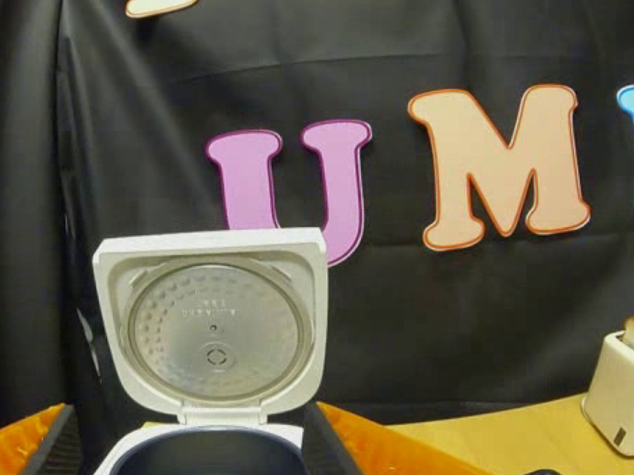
Relative to the camera, point (x=244, y=178) sits at a depth of 80.9 cm.
Looking through the camera, point (x=495, y=126) is about 73.7 cm away.
Relative to the camera, point (x=538, y=308) sits at a depth of 77.2 cm.
The z-distance from the camera to point (x=526, y=48) is 71.1 cm.
Point (x=120, y=435) appears at a camera distance of 81.2 cm.
Measured from the camera, point (x=169, y=215) is 82.6 cm away.
